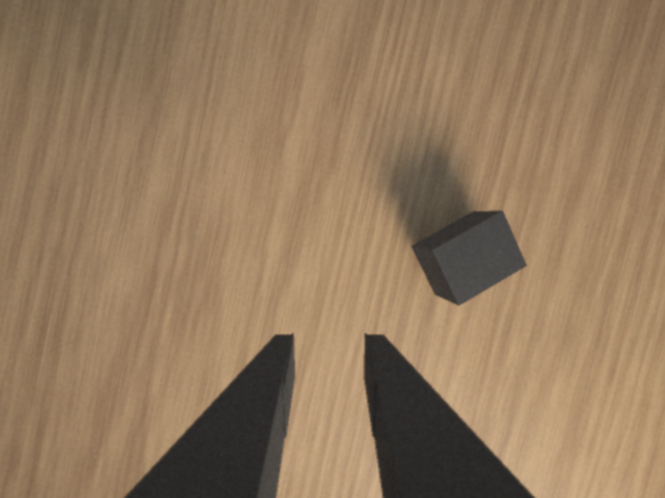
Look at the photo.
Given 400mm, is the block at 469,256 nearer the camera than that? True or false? true
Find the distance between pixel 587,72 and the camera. 223mm
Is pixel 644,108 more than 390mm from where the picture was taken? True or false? false
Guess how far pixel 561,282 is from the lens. 232mm
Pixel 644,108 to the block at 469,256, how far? 157mm
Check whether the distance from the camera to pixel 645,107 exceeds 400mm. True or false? false
